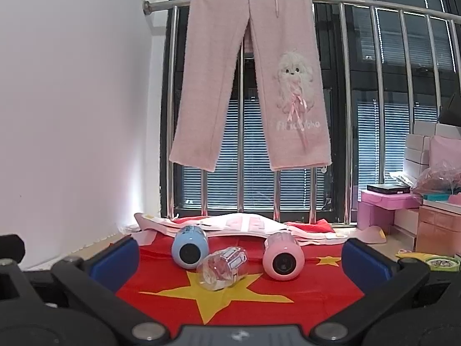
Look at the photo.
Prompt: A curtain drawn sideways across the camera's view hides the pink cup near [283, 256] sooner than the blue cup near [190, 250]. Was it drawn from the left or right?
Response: Right

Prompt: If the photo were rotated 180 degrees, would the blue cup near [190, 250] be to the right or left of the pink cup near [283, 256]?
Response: Right

